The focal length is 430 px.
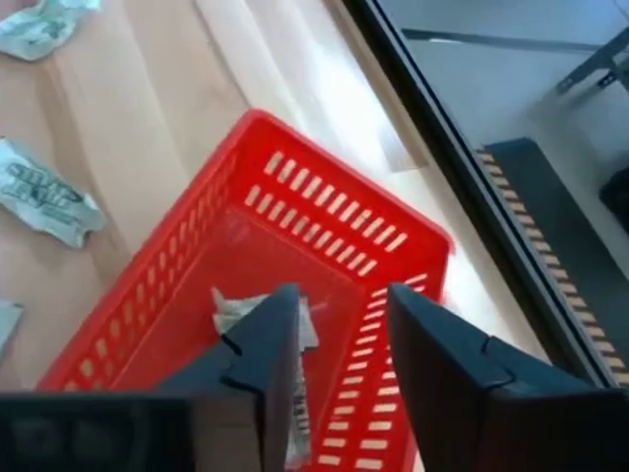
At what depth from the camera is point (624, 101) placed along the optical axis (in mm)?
2576

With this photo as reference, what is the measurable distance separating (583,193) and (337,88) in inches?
85.76

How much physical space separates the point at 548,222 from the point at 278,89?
1.867 m

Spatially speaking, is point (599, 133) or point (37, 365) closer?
point (37, 365)

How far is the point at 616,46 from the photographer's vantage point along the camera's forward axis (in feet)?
7.715

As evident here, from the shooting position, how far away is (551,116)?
2248 mm

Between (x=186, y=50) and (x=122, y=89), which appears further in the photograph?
(x=186, y=50)

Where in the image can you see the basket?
[287, 224]

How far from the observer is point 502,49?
7.711 feet

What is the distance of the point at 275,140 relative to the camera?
0.187 meters

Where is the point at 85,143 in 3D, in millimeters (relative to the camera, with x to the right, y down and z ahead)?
(-110, -44, 203)

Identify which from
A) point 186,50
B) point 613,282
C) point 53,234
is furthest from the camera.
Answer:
point 613,282

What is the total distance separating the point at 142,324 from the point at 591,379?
264 millimetres

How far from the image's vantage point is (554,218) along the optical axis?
1.864m

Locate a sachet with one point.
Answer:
[239,311]

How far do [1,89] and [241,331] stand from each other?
0.197 m

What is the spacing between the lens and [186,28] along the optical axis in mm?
265

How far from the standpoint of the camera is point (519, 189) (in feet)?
6.056

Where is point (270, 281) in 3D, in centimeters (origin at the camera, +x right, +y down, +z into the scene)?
(-2.2, 2.2, 21.0)
